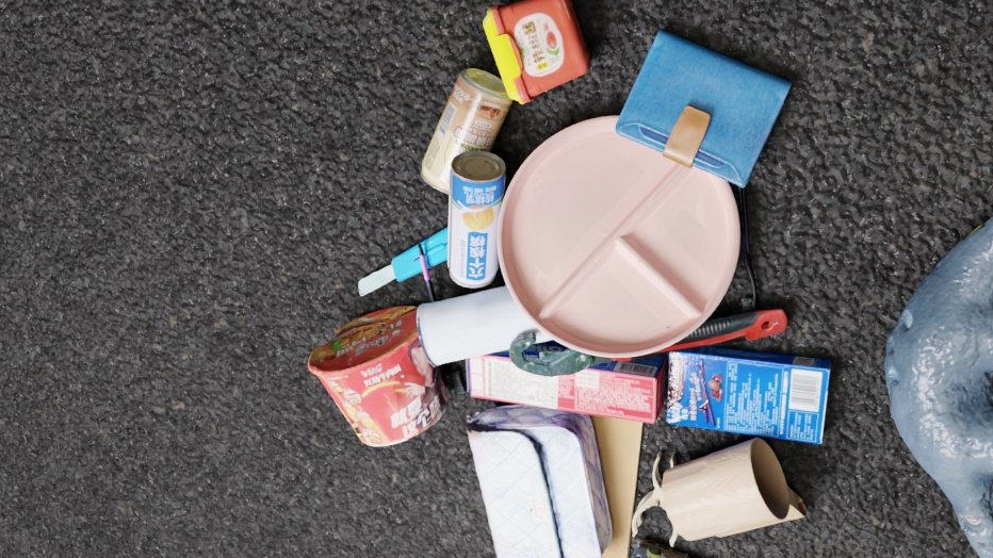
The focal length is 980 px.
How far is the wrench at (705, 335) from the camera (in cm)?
96.4
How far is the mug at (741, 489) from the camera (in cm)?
100.9
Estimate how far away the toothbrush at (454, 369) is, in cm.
107.4
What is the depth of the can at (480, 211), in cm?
97.0
